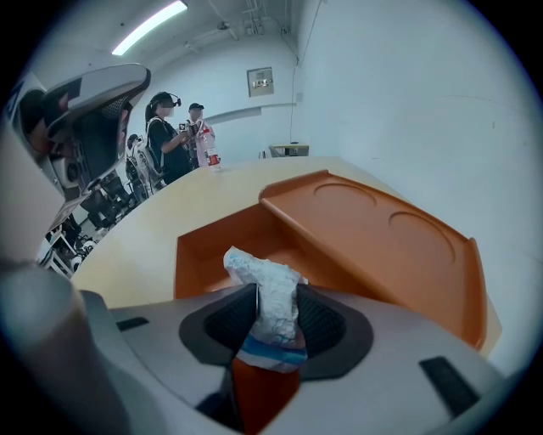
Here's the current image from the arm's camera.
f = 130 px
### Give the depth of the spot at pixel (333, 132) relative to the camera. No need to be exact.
32 inches

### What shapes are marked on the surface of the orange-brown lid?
Rounded, circular outlines

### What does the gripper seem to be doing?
It seems to be moving a crumpled white item into or out of an open container.

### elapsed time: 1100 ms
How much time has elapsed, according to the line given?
The elapsed time is 1100 ms.

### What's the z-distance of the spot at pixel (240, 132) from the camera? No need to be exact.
94 inches

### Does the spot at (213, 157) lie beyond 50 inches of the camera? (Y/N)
N

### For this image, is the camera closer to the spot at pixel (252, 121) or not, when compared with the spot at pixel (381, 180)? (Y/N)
N

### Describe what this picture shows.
A gripper with dark fingertips holds a crumpled white and blue item by an open orange-brown box and its lid on a pale table, with people standing in the background of a white-walled room.

